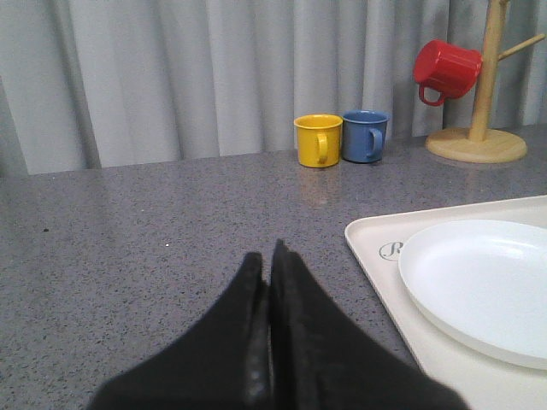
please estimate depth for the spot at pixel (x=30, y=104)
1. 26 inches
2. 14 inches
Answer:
1.
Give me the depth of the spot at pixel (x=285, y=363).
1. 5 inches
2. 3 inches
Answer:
2.
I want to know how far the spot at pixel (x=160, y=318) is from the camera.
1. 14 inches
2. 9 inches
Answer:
1.
